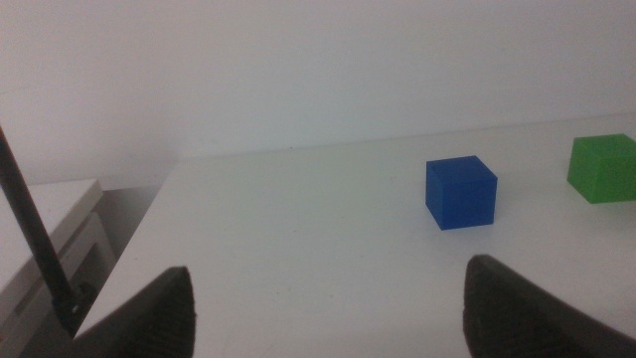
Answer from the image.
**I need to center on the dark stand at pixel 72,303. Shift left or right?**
left

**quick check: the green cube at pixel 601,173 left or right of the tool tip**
right

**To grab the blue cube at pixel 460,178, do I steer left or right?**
right

